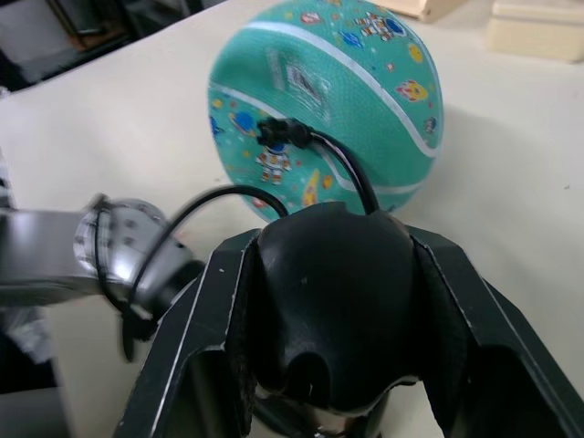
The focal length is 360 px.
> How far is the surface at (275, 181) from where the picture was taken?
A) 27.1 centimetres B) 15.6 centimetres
A)
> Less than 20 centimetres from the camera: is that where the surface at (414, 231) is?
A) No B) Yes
B)
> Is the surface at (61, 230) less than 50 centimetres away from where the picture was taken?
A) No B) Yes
B)
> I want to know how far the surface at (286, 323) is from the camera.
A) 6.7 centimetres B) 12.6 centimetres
A)
